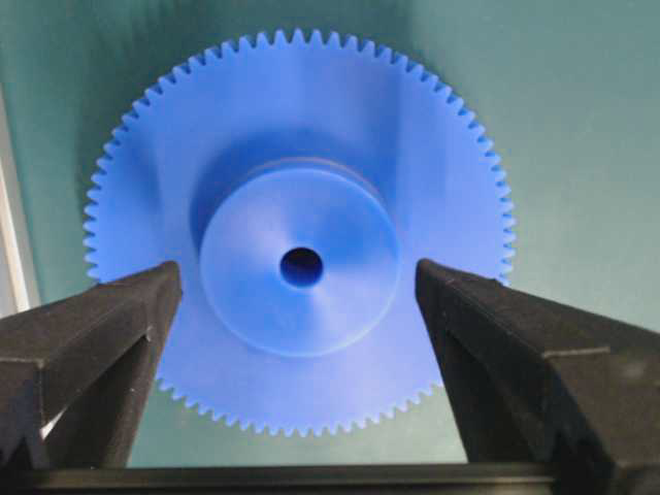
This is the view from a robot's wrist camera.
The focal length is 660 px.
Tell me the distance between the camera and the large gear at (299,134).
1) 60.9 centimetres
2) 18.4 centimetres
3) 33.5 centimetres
2
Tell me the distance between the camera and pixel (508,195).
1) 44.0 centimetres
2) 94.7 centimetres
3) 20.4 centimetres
3
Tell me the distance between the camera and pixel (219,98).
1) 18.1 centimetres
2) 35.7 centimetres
1
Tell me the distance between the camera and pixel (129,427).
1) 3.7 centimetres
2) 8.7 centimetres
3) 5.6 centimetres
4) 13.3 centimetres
4
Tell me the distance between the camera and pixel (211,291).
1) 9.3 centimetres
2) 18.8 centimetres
2
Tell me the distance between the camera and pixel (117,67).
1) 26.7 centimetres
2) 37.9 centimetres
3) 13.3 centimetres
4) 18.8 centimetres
4
